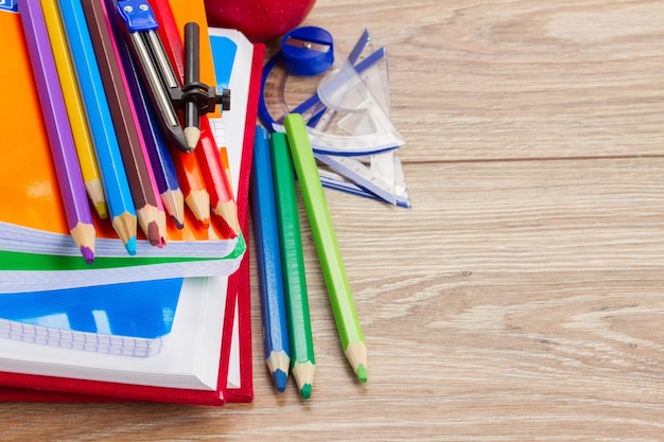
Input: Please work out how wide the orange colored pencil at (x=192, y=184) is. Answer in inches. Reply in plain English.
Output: 0.4 in, roughly.
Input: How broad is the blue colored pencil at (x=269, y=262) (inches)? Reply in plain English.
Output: roughly 0.5 in
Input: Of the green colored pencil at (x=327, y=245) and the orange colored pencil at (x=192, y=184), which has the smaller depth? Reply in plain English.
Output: Closer: the orange colored pencil
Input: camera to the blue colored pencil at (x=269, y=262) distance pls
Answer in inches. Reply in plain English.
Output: It's 22.7 in away.
